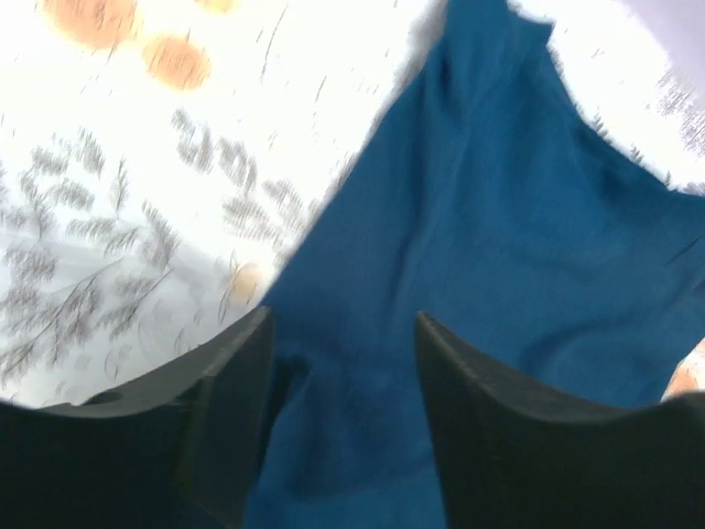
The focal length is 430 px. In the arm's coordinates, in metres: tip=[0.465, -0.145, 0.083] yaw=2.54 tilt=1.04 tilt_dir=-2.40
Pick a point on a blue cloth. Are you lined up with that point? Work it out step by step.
Blue cloth: at (486, 214)
Spot straight below the gripper: (298, 320)
Offset right in the picture ≈ 0.102 m
Offset up in the picture ≈ 0.059 m
Picture right, in the arm's axes = (cos(yaw), sin(yaw)) = (cos(2.54), sin(2.54)) = (-0.824, 0.566)
Picture up, in the arm's axes = (-sin(yaw), cos(yaw)) = (-0.566, -0.824)
Move = offset right · picture right + offset up · picture up = 0.102 · (-0.824, 0.566) + 0.059 · (-0.566, -0.824) = (-0.117, 0.009) m
Goal = tip + move = (0.465, -0.145) + (-0.117, 0.009) = (0.348, -0.136) m
Distance to move = √((-0.117)² + 0.009²) = 0.117 m
Lined up (within 0.02 m)? 0.117 ≥ 0.02, so no
